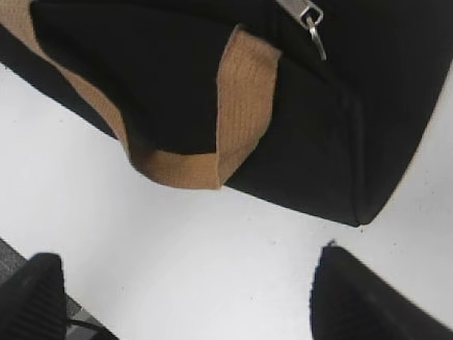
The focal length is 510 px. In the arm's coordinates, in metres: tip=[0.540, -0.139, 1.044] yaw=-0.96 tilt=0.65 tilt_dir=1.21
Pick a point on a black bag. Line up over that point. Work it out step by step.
Black bag: at (192, 66)
Spot straight below the gripper: (326, 251)
Gap right in the image ≈ -0.044 m
Gap up in the image ≈ 0.096 m
Image right, in the arm's axes = (cos(yaw), sin(yaw)) = (cos(-0.96), sin(-0.96)) = (0.574, -0.819)
Image up, in the arm's axes = (-sin(yaw), cos(yaw)) = (0.819, 0.574)
Move = gap right · image right + gap up · image up = -0.044 · (0.574, -0.819) + 0.096 · (0.819, 0.574) = (0.053, 0.091) m
Target = tip + move = (0.540, -0.139) + (0.053, 0.091) = (0.593, -0.048) m
Length of the move = √(0.053² + 0.091²) = 0.105 m
Lined up before moving (within 0.02 m)? 0.105 ≥ 0.02, so no
